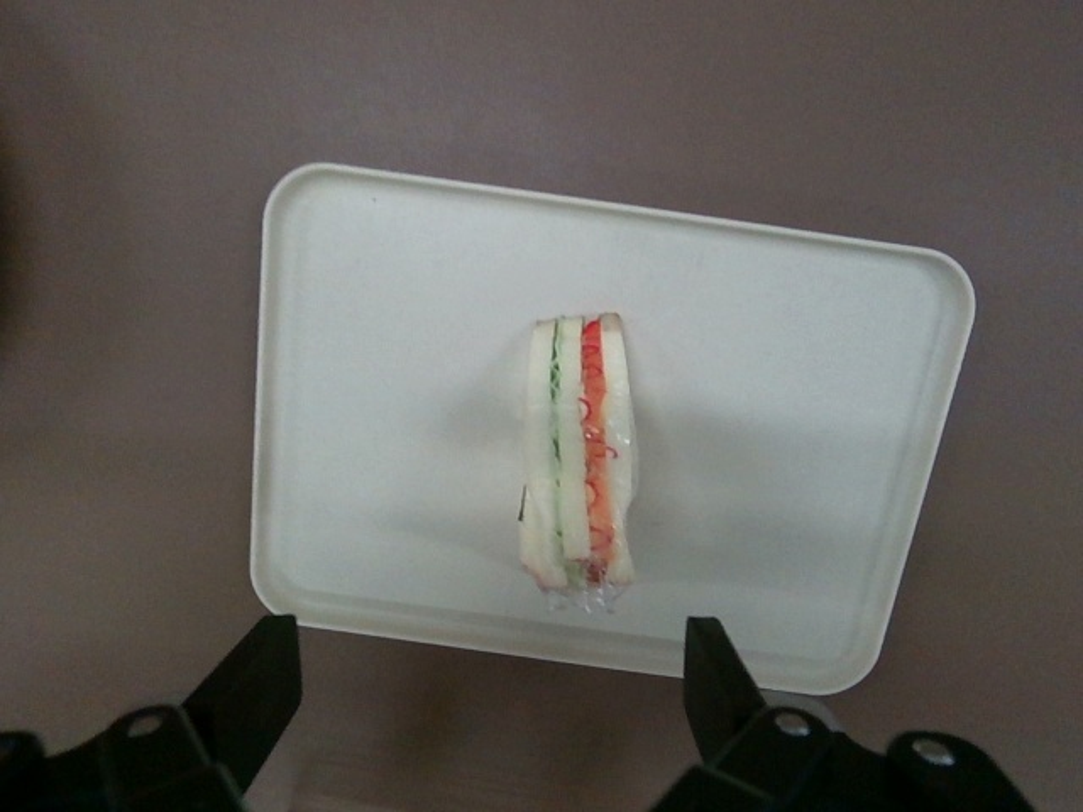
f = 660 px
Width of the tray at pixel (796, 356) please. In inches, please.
10.6 inches
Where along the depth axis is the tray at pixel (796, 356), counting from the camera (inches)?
14.1 inches
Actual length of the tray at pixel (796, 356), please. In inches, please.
15.1 inches
